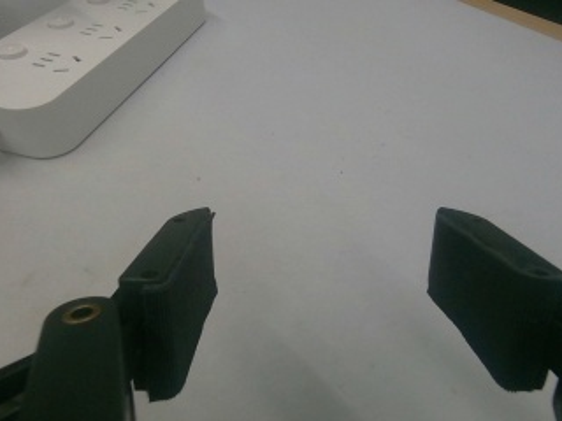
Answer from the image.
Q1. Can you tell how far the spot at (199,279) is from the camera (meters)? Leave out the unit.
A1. 0.081

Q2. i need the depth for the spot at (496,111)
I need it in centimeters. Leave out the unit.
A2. 26.0

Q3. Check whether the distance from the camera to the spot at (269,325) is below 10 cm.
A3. nope

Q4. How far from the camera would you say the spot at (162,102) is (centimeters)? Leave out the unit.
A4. 24.3

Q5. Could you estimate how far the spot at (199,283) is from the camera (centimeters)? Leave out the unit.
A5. 8.1

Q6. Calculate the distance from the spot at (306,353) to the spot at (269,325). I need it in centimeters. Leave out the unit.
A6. 1.8

